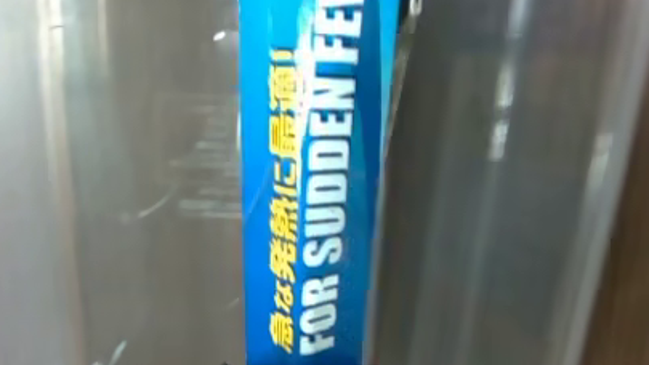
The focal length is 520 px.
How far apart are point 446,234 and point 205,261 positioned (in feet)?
0.29

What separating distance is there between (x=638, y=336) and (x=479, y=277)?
79 millimetres

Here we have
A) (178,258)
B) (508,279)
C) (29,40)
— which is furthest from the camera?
(508,279)

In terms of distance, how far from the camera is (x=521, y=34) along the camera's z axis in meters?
0.18

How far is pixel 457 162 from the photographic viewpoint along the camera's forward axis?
0.19 m

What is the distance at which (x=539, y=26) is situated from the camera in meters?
0.18

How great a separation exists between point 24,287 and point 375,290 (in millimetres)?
128

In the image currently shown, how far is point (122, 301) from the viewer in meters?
0.18

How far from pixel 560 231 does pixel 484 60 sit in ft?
0.24

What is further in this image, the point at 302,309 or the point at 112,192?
the point at 112,192

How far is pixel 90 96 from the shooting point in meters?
0.17

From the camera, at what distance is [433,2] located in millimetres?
176

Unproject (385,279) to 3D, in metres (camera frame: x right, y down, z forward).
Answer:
(0.023, 0.037, 0.197)

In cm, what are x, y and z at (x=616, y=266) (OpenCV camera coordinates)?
(11.6, 3.4, 21.0)

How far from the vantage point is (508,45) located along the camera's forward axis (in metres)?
0.18

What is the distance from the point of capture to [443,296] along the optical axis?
0.663 ft

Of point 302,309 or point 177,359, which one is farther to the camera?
point 177,359

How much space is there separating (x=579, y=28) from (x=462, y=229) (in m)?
0.08

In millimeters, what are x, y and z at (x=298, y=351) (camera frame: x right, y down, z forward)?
(-4, 24, 74)

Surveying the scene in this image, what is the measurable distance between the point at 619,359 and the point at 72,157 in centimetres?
23.1

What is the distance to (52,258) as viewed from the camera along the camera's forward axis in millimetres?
177

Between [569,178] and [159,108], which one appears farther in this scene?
[569,178]

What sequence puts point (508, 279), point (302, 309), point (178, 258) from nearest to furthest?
point (302, 309)
point (178, 258)
point (508, 279)
